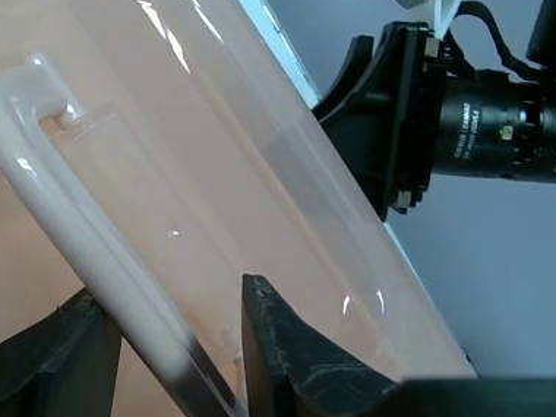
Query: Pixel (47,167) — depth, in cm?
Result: ~10cm.
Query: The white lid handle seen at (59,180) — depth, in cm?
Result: ~10cm.
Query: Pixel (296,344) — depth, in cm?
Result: ~10cm.
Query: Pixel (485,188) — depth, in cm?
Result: ~61cm.
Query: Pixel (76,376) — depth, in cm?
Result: ~9cm.
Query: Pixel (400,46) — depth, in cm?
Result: ~29cm.
